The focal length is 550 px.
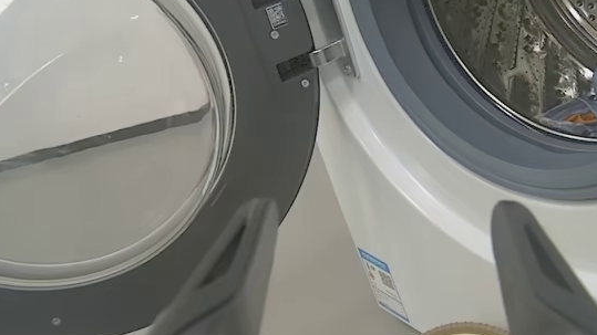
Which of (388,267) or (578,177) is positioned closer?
(578,177)

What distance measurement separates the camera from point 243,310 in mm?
87

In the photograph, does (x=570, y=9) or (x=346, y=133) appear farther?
(x=570, y=9)

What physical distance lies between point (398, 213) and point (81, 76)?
1.114 ft

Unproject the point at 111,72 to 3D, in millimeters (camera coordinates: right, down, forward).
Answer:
(-156, -80, 487)

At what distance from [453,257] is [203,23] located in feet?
1.093

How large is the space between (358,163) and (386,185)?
0.151 ft

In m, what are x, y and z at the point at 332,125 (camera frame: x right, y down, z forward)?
(0.041, -0.048, 0.623)

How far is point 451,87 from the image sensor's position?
1.751 ft

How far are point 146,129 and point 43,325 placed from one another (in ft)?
0.690

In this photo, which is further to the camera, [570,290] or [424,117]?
[424,117]

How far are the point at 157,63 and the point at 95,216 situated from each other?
5.91 inches

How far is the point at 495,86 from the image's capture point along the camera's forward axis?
0.557 metres

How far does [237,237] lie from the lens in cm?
9.9

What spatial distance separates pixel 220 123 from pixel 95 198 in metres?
0.129

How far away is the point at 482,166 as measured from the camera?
47.5 centimetres

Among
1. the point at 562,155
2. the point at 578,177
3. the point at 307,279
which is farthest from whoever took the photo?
the point at 307,279

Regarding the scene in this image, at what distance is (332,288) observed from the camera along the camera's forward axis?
0.915 m

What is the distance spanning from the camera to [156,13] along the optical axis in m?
0.481

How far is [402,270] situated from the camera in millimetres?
661

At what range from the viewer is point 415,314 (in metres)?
0.699

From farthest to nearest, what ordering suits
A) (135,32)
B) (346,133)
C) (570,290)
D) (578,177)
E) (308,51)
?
(346,133) > (308,51) > (135,32) > (578,177) > (570,290)

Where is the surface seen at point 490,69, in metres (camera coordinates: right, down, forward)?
(0.209, -0.107, 0.573)
